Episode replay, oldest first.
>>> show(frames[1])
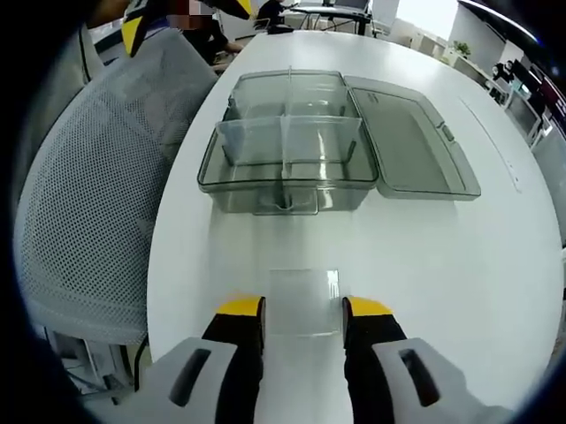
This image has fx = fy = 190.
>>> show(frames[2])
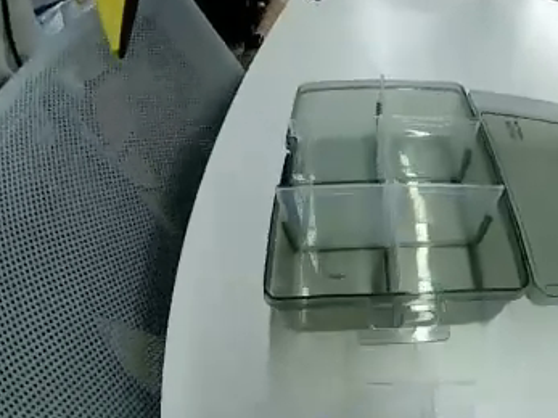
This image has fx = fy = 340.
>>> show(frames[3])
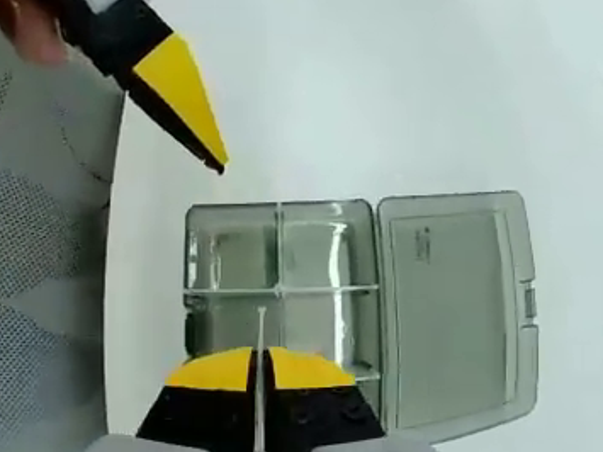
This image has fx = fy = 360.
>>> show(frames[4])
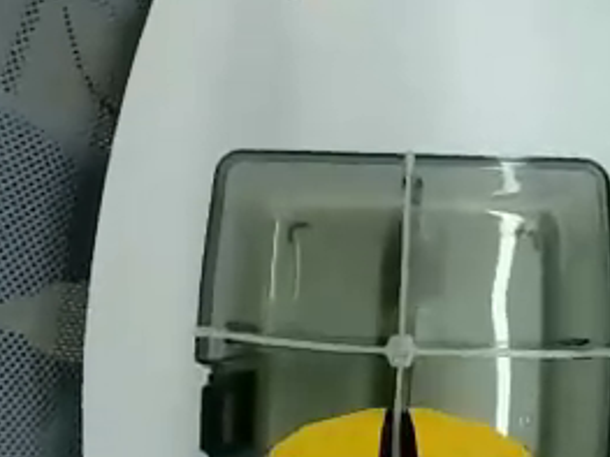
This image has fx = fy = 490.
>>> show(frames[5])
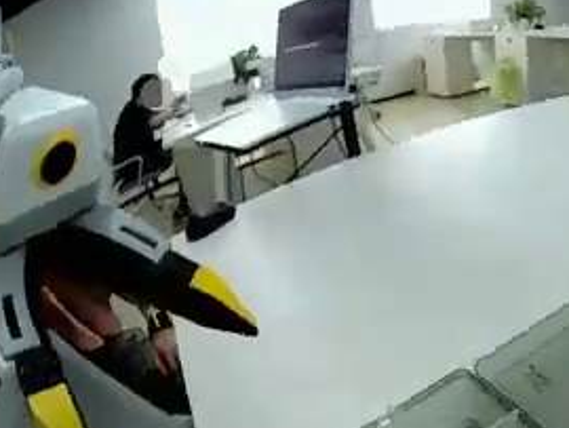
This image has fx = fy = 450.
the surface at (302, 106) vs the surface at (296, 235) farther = The surface at (302, 106)
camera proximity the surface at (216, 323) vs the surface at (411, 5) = The surface at (216, 323)
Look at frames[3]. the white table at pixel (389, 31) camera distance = 30.9 cm
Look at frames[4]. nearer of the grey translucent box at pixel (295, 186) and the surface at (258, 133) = The grey translucent box at pixel (295, 186)
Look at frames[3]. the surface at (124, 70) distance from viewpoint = 9.7 cm
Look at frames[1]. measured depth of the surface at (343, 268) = 13.0 cm
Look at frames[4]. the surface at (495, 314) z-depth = 16.1 cm
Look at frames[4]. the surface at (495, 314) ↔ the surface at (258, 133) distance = 11.6 cm
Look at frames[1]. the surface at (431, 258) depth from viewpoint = 12.9 cm
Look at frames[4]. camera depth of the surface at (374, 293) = 17.3 cm
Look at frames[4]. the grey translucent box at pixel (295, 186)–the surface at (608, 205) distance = 9.6 cm
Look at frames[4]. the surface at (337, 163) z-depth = 14.0 cm
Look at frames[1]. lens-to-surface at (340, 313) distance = 11.7 cm
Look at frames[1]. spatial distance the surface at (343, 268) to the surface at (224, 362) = 10.3 cm
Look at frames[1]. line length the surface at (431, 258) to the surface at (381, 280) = 5.4 cm
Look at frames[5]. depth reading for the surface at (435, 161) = 74.6 cm
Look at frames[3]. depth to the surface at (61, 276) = 24.8 cm
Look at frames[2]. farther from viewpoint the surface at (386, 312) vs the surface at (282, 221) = The surface at (282, 221)
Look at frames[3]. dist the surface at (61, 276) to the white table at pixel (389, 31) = 37.6 cm
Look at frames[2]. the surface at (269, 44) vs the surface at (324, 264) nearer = The surface at (324, 264)
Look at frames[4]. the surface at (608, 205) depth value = 11.8 cm
